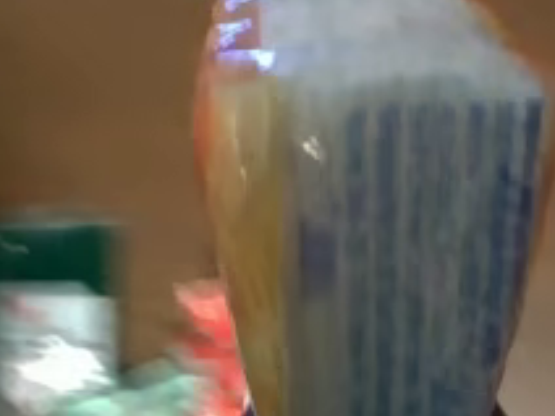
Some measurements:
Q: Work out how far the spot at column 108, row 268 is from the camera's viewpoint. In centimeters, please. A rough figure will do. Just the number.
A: 49
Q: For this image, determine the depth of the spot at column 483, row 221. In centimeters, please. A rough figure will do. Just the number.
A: 6
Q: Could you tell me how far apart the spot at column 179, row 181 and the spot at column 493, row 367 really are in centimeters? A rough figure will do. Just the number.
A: 42
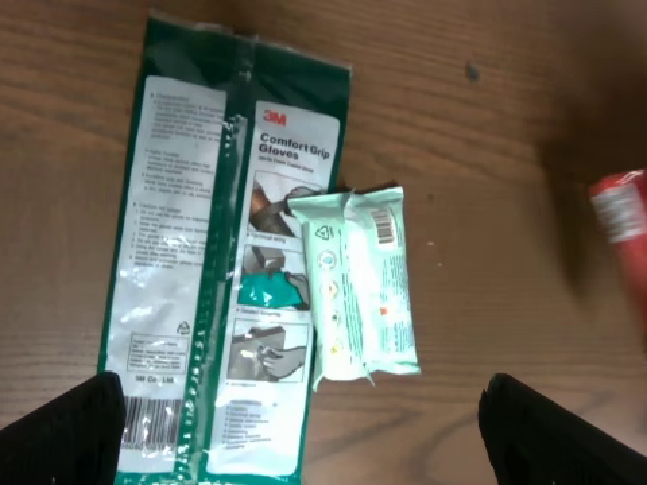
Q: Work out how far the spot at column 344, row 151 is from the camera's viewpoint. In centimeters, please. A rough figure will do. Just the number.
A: 31
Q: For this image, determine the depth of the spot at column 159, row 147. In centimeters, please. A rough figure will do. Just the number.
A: 26
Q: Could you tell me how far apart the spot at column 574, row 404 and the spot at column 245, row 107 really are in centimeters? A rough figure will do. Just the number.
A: 36
